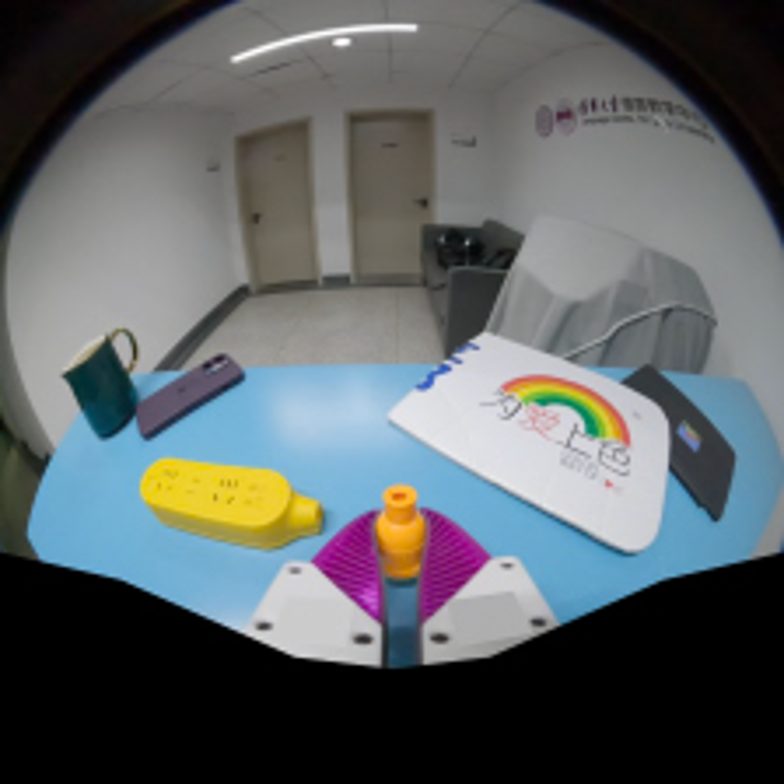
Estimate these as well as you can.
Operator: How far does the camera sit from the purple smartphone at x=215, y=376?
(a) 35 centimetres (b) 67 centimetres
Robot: (a)
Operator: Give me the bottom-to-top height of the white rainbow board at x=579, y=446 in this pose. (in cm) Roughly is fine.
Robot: 2 centimetres.
